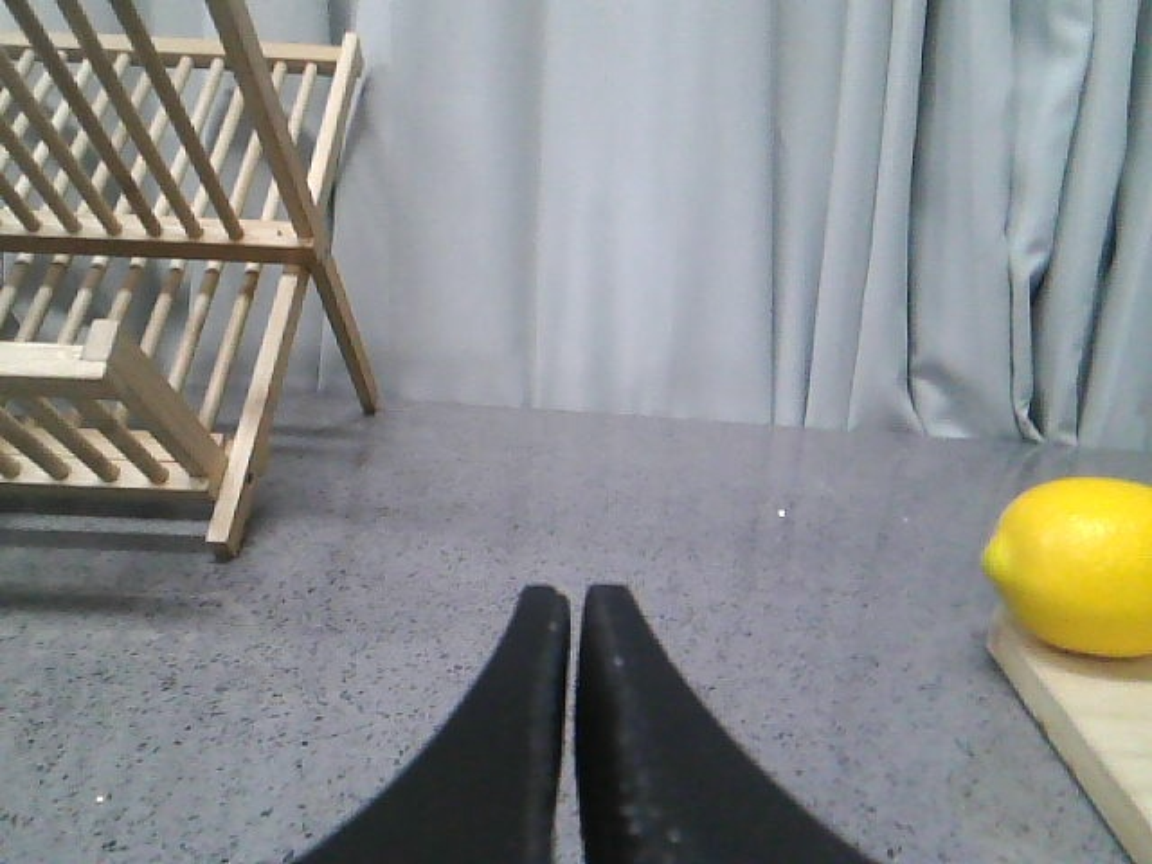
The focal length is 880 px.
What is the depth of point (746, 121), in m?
0.664
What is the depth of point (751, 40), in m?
0.650
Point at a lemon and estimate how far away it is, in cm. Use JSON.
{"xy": [1070, 548], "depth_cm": 31.4}
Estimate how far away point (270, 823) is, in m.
0.261
